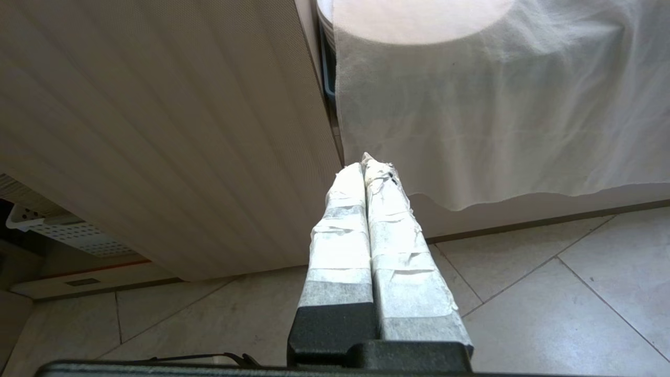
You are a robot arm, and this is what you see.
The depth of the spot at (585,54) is thirty-six centimetres.
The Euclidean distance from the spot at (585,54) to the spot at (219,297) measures seventy-eight centimetres.
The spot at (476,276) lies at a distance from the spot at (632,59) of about forty-four centimetres.
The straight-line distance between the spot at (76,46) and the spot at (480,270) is seventy-one centimetres.
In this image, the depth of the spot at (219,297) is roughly seventy-six centimetres.
